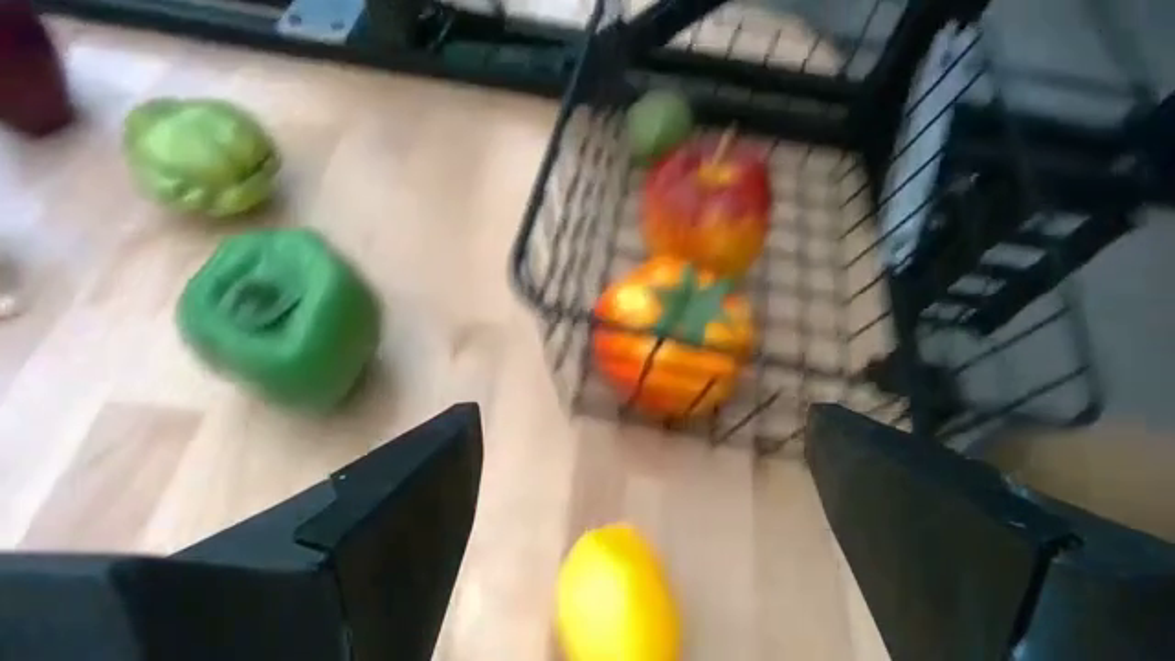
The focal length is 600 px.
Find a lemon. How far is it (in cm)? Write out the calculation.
Location: (617, 617)
Edge pixels: (559, 592), (669, 592)
Size in the image = 669 - 559 = 110 px
True size ~ 4.4 cm
Depth = focal length * true size / size in the image = 600 * 4.4 / 110 = 24.0 cm
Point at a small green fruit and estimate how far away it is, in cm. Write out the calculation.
Location: (658, 127)
Edge pixels: (629, 139), (687, 104)
Size in the image = sqrt((687 - 629)**2 + (139 - 104)**2) = 68 px
True size ~ 4.6 cm
Depth = focal length * true size / size in the image = 600 * 4.6 / 68 = 40.6 cm
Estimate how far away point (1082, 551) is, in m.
0.057
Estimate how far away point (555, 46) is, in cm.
46.2
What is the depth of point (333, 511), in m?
0.067
